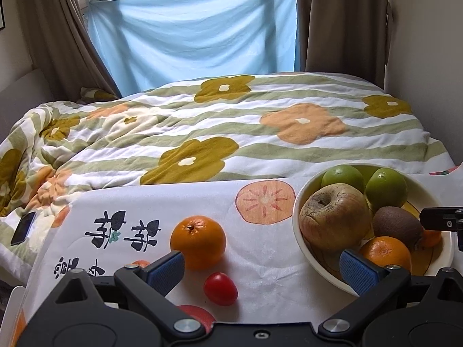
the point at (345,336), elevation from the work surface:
176mm
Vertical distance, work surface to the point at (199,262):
23mm
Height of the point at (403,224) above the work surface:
45mm
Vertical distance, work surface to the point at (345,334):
177mm
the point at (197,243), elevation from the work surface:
41mm
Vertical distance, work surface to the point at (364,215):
62mm
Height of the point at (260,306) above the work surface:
0mm
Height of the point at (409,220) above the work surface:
47mm
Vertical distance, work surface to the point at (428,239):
29mm
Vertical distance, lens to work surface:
245mm
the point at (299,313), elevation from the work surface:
0mm
